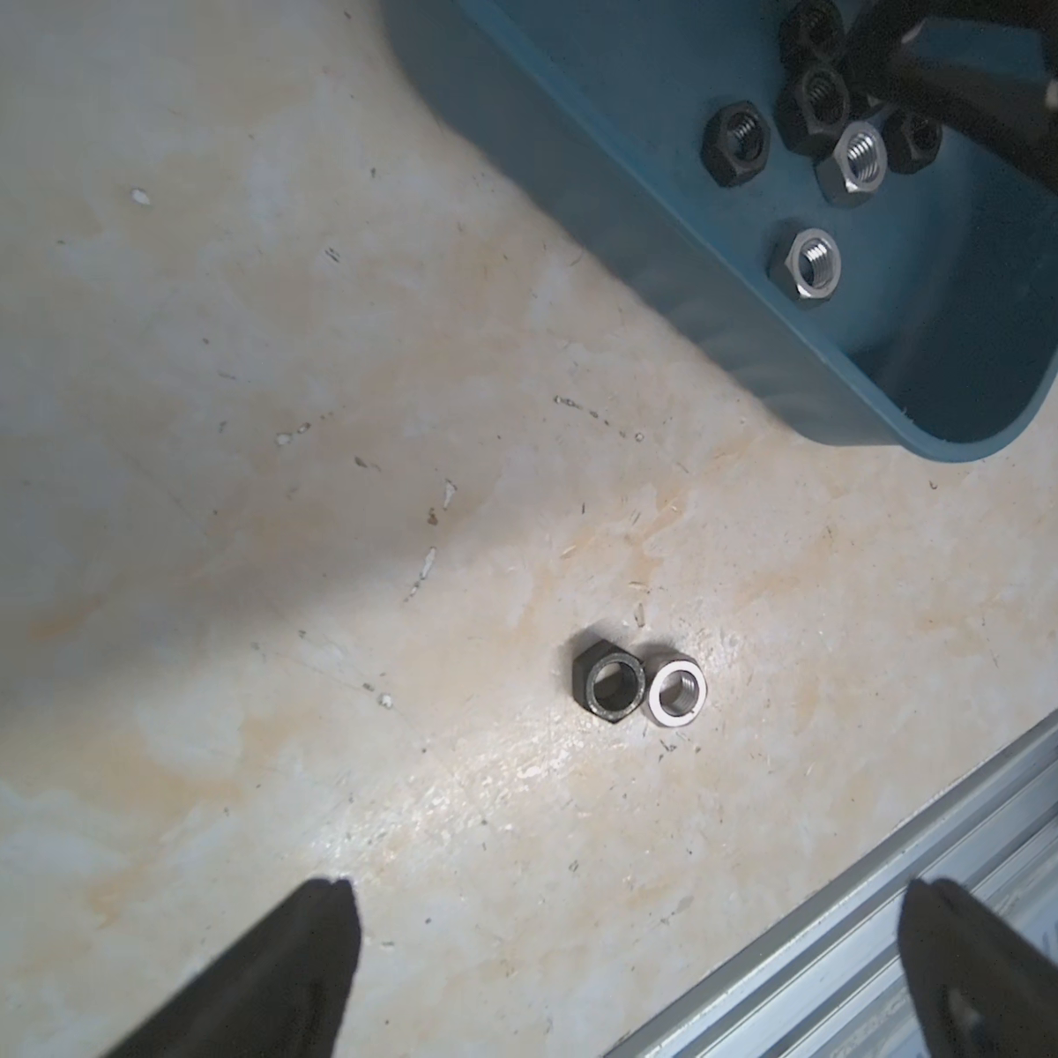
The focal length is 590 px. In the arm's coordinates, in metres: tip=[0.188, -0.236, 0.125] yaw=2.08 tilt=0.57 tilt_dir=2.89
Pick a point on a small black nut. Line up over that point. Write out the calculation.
Small black nut: at (811, 115)
Going straight down, the gripper lands at: (474, 699)
Offset right in the picture ≈ 0.119 m
Offset up in the picture ≈ 0.190 m
Picture right, in the arm's axes = (cos(yaw), sin(yaw)) = (cos(2.08), sin(2.08)) = (-0.487, 0.873)
Picture up, in the arm's axes = (-sin(yaw), cos(yaw)) = (-0.873, -0.487)
Move = offset right × picture right + offset up × picture up = 0.119 × (-0.487, 0.873) + 0.190 × (-0.873, -0.487) = (-0.224, 0.011) m
Target = tip + move = (0.188, -0.236) + (-0.224, 0.011) = (-0.036, -0.225) m
Length of the move = √((-0.224)² + 0.011²) = 0.224 m
Already lined up (within 0.02 m)? 0.224 ≥ 0.02, so no
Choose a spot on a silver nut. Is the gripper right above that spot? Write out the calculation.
Silver nut: at (852, 170)
Going straight down, the gripper lands at: (474, 699)
Offset right in the picture ≈ 0.149 m
Offset up in the picture ≈ 0.184 m
Picture right, in the arm's axes = (cos(yaw), sin(yaw)) = (cos(2.08), sin(2.08)) = (-0.487, 0.873)
Picture up, in the arm's axes = (-sin(yaw), cos(yaw)) = (-0.873, -0.487)
Move = offset right × picture right + offset up × picture up = 0.149 × (-0.487, 0.873) + 0.184 × (-0.873, -0.487) = (-0.233, 0.040) m
Target = tip + move = (0.188, -0.236) + (-0.233, 0.040) = (-0.045, -0.196) m
Length of the move = √((-0.233)² + 0.040²) = 0.236 m
Lined up (within 0.02 m)? 0.236 ≥ 0.02, so no
